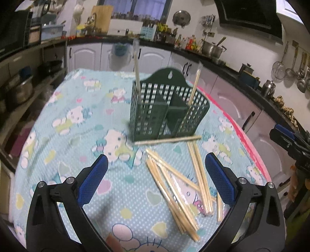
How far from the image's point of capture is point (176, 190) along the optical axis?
0.199 meters

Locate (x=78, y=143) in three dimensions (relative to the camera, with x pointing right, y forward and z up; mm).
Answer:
(-171, 227, -44)

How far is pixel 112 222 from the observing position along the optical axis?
0.131m

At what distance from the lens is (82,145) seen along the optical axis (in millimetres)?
226

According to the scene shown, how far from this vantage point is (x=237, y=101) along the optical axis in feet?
1.820

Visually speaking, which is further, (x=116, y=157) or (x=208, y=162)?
(x=116, y=157)

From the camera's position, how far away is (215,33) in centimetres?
115.4

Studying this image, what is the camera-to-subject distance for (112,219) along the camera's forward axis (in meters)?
0.134

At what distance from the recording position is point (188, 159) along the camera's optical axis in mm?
266

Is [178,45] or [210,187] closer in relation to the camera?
[210,187]

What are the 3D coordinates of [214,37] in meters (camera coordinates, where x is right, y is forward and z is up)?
(0.833, 1.186, 1.185)

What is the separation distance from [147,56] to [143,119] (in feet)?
4.115

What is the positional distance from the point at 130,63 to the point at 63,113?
1167mm

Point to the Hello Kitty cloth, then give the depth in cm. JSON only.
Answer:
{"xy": [78, 120], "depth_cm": 27.5}

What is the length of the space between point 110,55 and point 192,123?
125.1cm

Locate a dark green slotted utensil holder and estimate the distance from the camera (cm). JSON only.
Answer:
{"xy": [166, 110], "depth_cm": 23.4}

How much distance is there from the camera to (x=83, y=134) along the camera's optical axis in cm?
24.9

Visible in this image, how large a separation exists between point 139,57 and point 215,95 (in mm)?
955

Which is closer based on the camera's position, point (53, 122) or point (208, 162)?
point (208, 162)
